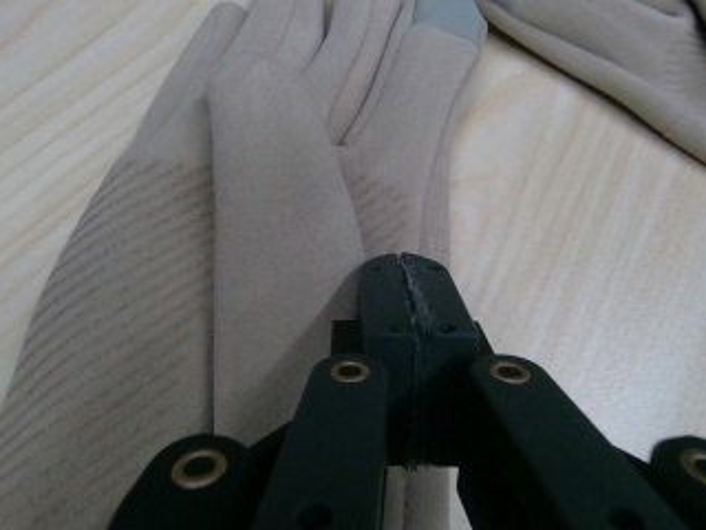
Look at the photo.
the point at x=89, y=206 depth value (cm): 10.9
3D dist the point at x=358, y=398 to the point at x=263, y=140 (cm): 7.0
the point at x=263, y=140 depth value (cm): 11.2
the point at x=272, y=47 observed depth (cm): 13.7
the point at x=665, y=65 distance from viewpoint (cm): 16.1
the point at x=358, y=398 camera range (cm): 6.6
